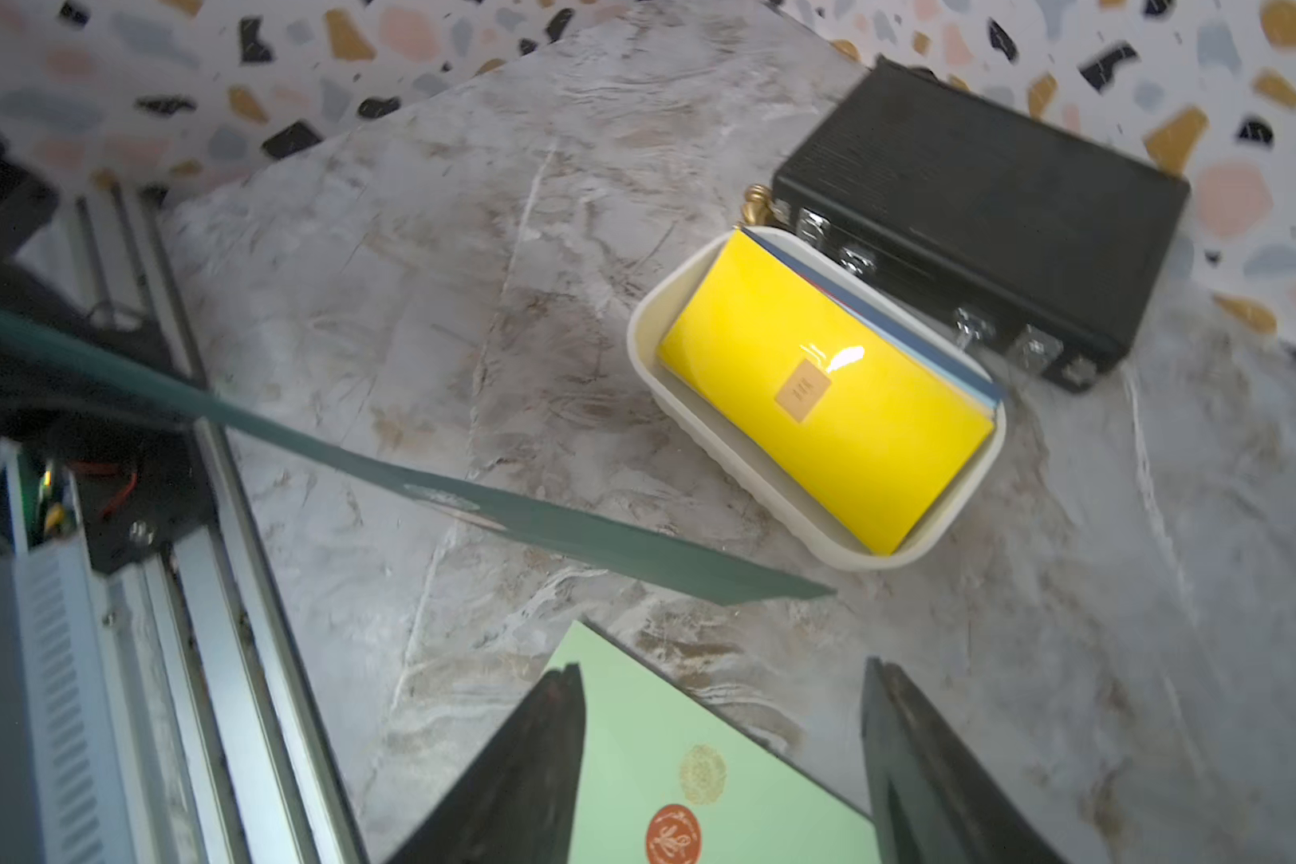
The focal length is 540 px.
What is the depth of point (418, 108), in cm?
59.5
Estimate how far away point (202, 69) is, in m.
0.530
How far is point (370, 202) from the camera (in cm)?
52.4
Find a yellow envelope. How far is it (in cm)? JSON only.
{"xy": [871, 432], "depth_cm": 35.7}
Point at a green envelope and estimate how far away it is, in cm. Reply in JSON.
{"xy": [684, 787], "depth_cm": 30.3}
